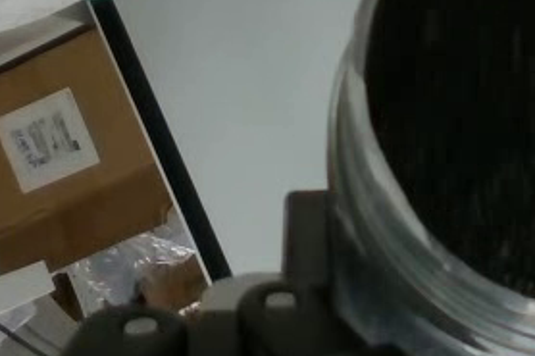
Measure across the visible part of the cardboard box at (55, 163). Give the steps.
Real size ≈ 23.6 cm
Edges: (14, 69), (94, 250)
Apparent size = √((94 − 14)² + (250 − 69)²) = 198 px
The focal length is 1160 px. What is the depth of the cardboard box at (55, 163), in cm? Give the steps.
Depth = focal length × real size ÷ apparent size = 1160 × 23.6 ÷ 198 = 138.3 cm
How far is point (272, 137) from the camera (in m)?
0.965
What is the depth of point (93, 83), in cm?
135.7
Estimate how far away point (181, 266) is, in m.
1.395
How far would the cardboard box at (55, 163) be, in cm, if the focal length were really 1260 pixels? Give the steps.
Depth = focal length × real size ÷ apparent size = 1260 × 23.6 ÷ 198 = 150.2 cm
